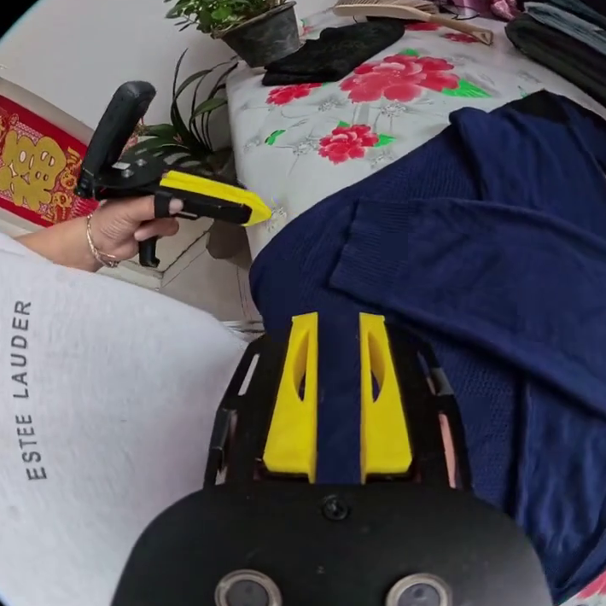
* **depth excess of point (x=489, y=316) over point (x=402, y=401) (centimeters):** 8.2
* **camera distance point (x=194, y=140) minus point (x=354, y=450) (centimeters):** 67.5
* **point (x=209, y=155) observed depth (centimeters):** 93.5
